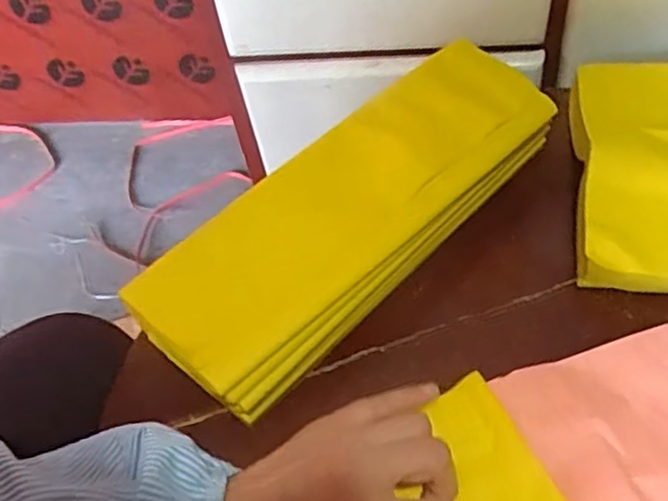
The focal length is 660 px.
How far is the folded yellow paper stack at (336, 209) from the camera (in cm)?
50.2
